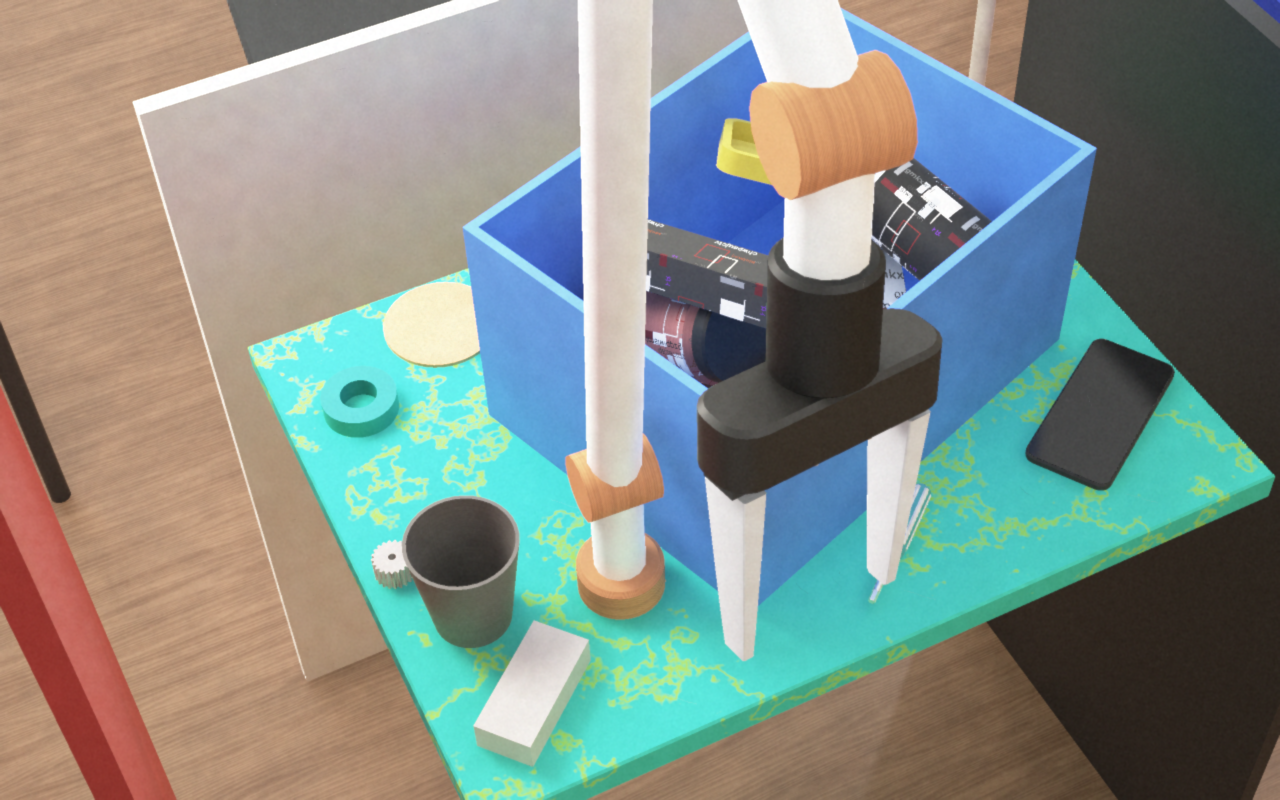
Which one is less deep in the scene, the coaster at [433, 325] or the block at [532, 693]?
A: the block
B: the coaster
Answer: A
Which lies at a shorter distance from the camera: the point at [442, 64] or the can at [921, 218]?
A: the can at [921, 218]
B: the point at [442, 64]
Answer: A
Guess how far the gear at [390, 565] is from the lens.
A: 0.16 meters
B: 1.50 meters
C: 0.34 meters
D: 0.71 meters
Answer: B
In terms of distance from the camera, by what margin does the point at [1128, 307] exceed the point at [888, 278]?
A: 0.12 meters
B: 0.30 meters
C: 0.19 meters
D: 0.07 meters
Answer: B
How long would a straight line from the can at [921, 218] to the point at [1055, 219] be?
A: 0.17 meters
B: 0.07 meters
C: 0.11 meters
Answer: C
